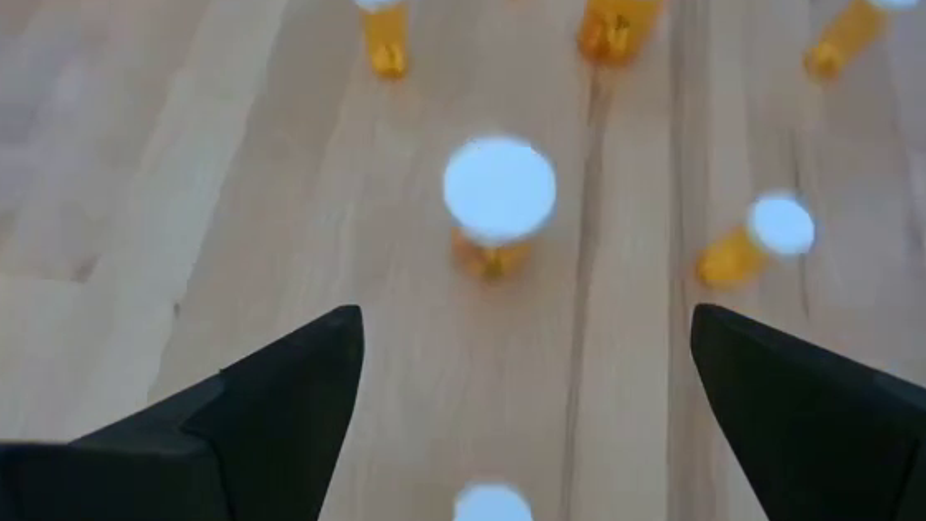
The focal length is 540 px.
Query: fingers to the broad round white cap at (781, 224) how far
Result: 0.159 m
